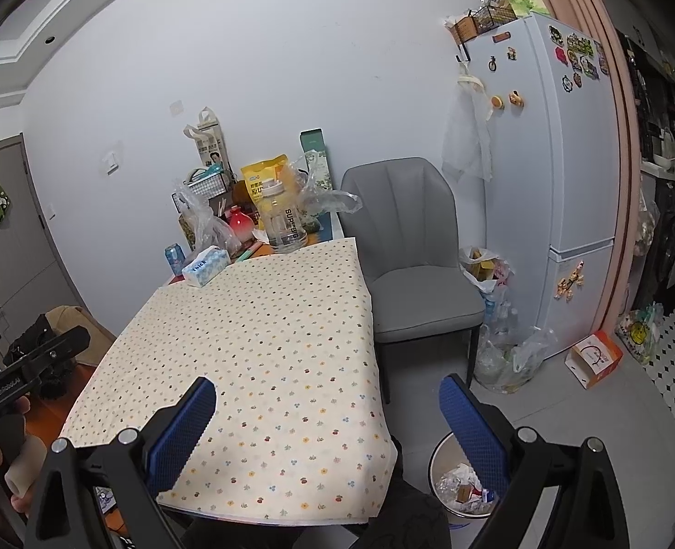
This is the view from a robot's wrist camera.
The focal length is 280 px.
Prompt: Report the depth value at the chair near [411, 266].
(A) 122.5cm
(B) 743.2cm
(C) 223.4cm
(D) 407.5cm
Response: (A) 122.5cm

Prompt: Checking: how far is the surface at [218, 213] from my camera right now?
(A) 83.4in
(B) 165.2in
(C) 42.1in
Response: (C) 42.1in

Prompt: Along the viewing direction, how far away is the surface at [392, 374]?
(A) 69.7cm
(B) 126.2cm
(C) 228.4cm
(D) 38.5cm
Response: (B) 126.2cm

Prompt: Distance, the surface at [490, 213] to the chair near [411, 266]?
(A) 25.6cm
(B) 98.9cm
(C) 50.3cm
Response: (C) 50.3cm

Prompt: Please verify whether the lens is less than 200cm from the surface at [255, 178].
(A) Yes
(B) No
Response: (A) Yes

